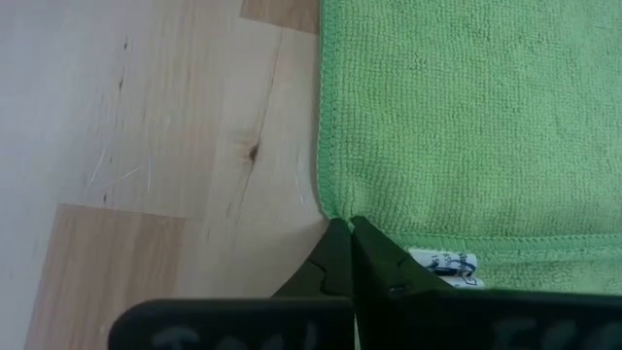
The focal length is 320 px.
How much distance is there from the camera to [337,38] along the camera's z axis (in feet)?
0.36

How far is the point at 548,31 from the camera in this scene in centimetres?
12.3

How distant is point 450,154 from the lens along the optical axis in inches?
4.41

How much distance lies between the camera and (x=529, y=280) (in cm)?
11.2

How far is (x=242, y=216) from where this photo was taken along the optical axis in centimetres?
10.0

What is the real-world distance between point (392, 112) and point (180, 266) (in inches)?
3.38

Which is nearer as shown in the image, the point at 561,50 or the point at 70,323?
the point at 70,323

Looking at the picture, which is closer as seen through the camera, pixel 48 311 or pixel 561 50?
pixel 48 311

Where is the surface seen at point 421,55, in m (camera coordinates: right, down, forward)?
(0.040, -0.044, 0.115)

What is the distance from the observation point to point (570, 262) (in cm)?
11.5

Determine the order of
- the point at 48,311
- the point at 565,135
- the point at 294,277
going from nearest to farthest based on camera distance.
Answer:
the point at 294,277 → the point at 48,311 → the point at 565,135

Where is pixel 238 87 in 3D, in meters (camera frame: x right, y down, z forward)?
(-0.024, -0.029, 0.104)

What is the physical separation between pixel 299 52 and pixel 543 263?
11.5 centimetres

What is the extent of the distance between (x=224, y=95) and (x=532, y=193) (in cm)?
11.4

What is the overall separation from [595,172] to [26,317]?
19.5 centimetres

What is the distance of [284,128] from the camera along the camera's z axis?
10.4 centimetres

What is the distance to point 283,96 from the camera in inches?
4.16
